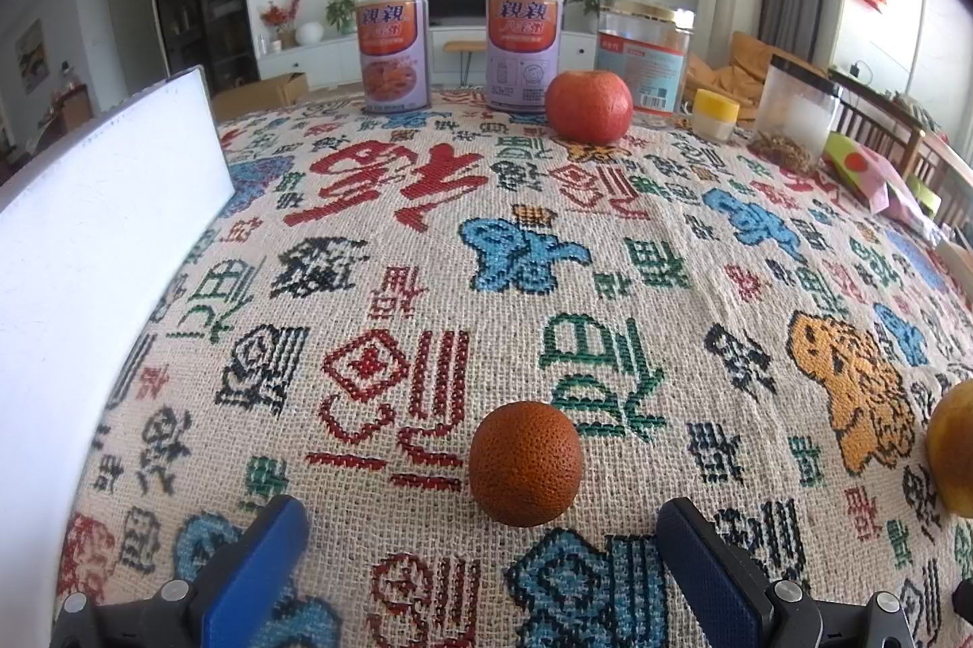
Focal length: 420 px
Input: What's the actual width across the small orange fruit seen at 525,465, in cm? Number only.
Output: 2.7
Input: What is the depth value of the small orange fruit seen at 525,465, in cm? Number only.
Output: 9.2
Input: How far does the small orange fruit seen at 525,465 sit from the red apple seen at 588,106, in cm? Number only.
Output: 26.5
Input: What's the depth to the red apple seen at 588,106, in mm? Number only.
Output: 237
